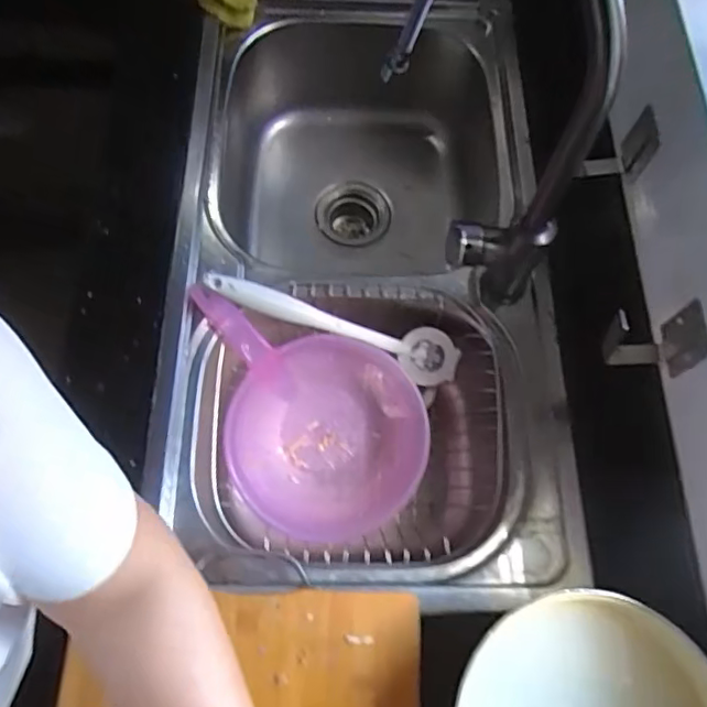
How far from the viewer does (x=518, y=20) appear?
34.93 inches

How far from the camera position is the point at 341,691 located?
518mm

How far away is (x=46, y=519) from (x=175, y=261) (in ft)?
1.30

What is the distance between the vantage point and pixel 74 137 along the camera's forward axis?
1.08 metres

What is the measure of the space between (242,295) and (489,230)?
0.858 ft

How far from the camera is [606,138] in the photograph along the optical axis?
67.1 cm

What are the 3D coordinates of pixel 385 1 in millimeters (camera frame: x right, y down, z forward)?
(45, -485, 847)

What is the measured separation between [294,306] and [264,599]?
28.9 cm

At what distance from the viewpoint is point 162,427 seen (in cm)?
62.6

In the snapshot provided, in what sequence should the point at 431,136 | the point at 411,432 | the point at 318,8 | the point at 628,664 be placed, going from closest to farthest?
the point at 628,664
the point at 411,432
the point at 318,8
the point at 431,136

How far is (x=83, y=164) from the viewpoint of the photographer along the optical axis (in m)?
1.11

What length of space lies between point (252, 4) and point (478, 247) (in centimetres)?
47.8

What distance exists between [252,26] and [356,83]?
16.8 cm

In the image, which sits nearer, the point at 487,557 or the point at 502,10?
the point at 487,557

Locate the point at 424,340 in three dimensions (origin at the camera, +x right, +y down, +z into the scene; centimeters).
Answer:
(8.1, -1.5, 71.9)

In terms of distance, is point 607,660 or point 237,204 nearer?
point 607,660

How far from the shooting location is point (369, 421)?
2.410 ft

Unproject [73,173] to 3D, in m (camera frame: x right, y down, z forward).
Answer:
(-0.509, -0.327, 1.119)

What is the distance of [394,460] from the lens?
28.75 inches

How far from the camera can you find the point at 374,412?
73.3 centimetres

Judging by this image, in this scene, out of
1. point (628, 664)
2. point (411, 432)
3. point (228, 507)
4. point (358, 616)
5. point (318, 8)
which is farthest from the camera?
point (318, 8)

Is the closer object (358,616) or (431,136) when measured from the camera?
(358,616)

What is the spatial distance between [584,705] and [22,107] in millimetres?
1161
